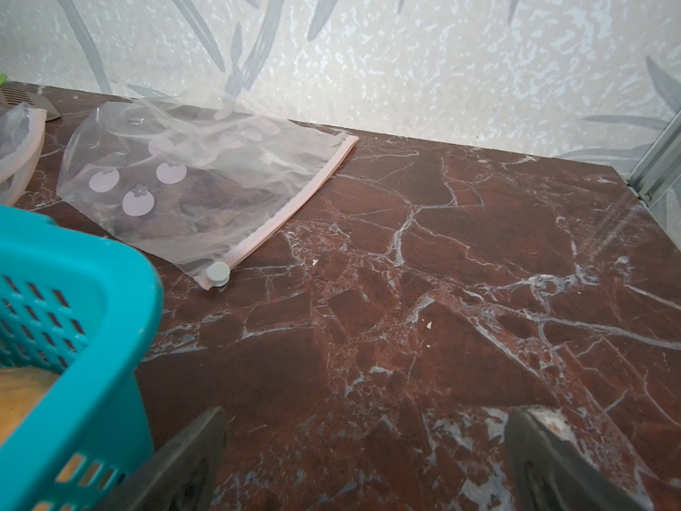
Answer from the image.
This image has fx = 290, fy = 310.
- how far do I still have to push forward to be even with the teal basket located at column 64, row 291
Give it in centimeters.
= 2.3
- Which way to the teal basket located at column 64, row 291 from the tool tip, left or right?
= left
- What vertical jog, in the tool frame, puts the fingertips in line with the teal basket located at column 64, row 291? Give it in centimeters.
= up by 3.2
